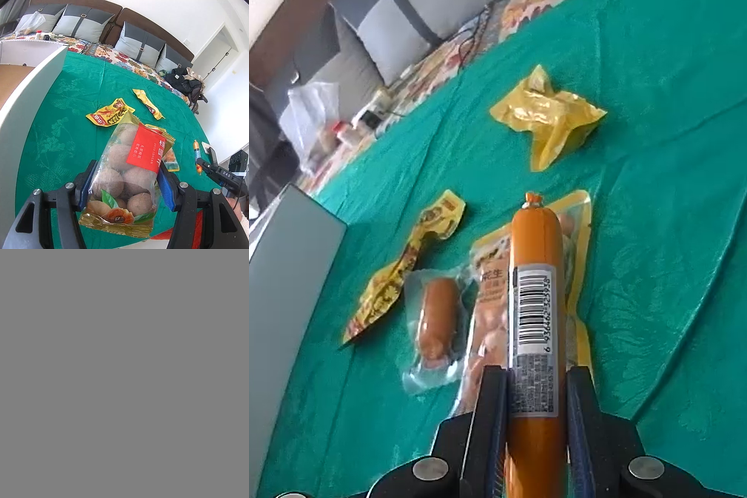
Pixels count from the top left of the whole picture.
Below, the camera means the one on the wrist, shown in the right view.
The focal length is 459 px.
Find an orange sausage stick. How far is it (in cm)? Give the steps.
Pixel: (533, 306)
Edges: (508, 367), (566, 367)
Size in pixels = 566 - 508 = 58 px
Actual size ~ 1.5 cm
Distance = focal length * actual size / size in pixels = 459 * 1.5 / 58 = 11.9 cm
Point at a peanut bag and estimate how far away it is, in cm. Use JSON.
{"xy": [491, 282], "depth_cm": 24.3}
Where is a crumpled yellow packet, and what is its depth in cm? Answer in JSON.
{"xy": [547, 114], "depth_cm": 32.6}
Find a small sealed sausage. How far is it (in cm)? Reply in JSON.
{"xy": [434, 321], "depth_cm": 27.9}
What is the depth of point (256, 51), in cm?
159.1
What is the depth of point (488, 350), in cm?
21.4
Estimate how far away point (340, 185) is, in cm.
76.2
